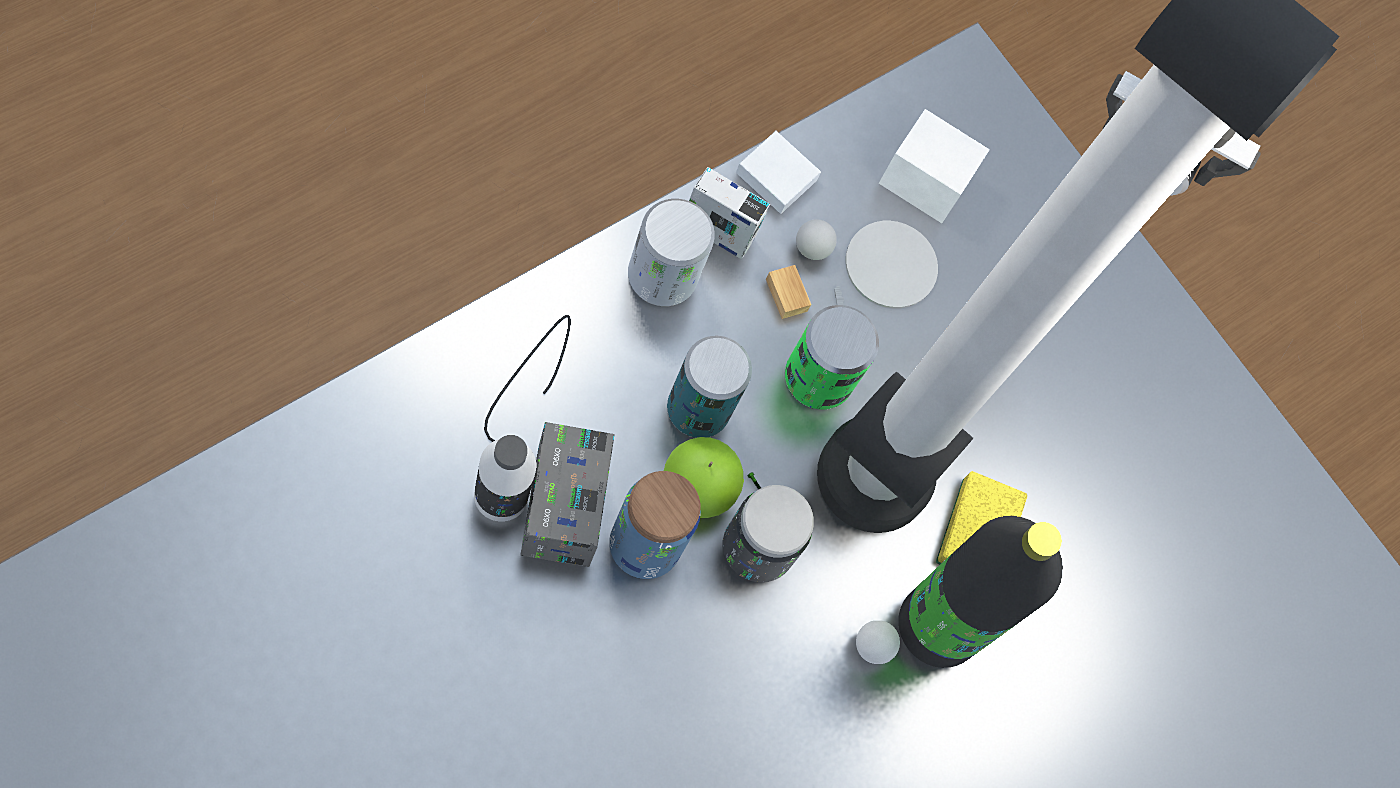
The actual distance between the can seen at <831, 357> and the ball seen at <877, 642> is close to 0.3 m.
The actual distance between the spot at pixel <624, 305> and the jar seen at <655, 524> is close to 0.3 m.
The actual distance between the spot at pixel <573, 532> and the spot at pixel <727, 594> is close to 0.2 m.
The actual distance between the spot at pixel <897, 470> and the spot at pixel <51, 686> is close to 0.8 m.
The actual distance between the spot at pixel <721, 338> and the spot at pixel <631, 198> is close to 1.0 m.
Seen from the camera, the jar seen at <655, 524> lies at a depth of 1.7 m.
